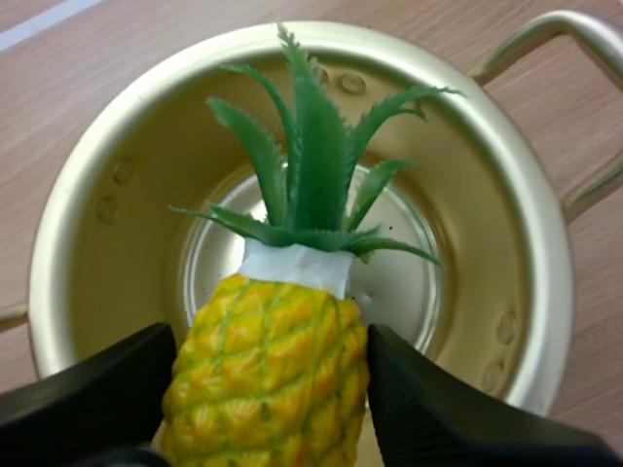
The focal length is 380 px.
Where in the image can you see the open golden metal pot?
(491, 262)

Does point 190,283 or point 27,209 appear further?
point 27,209

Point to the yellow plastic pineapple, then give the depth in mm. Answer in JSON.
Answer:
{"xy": [272, 375], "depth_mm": 80}

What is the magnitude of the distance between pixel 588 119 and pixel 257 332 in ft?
0.635

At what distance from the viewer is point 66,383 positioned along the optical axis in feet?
0.247

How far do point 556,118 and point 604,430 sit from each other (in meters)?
0.143

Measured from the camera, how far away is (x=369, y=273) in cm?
18.0

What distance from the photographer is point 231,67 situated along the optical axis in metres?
0.130

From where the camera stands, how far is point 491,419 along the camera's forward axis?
2.46 inches

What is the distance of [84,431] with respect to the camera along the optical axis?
0.075 m

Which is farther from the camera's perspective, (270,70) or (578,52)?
(578,52)

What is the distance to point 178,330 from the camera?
0.177 metres

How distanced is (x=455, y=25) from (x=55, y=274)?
0.220 m

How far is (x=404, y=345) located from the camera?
98 millimetres

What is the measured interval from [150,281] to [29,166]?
12.1 centimetres

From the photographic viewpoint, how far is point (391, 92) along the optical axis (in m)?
0.126

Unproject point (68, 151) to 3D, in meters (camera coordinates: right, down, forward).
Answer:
(-0.141, -0.050, 0.215)

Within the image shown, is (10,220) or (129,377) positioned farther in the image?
(10,220)

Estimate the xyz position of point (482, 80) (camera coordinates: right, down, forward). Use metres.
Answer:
(0.088, -0.082, 0.195)
